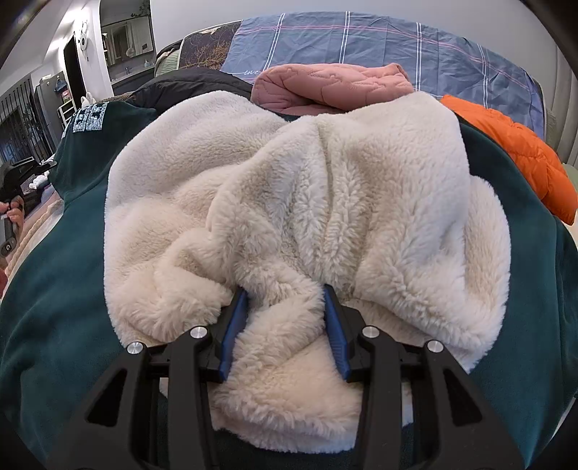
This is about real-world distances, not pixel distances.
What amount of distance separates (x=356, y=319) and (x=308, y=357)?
2.4 centimetres

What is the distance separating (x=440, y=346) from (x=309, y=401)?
0.052m

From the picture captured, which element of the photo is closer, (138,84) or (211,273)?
(211,273)

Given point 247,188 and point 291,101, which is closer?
point 247,188

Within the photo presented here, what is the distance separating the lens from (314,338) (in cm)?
8.7

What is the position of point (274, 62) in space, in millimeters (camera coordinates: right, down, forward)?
(-51, -740, 728)

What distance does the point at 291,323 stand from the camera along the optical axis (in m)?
0.086

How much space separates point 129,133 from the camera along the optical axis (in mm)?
225

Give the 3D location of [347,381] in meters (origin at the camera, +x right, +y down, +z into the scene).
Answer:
(0.021, 0.050, 0.062)

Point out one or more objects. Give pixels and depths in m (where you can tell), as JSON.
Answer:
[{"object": "pink quilted garment", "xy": [332, 87], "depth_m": 0.205}, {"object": "orange puffer jacket", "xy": [520, 152]}, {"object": "green sweatshirt", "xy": [65, 282]}]

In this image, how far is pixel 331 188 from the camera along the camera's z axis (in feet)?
0.352

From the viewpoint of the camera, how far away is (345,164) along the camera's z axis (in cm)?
10.7

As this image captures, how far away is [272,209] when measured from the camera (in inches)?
4.12

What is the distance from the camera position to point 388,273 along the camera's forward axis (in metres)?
0.083

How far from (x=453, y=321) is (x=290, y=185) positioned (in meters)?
0.100

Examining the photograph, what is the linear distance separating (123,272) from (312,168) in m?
0.119

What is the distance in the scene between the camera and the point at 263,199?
0.103 meters

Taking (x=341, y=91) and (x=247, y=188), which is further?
(x=341, y=91)
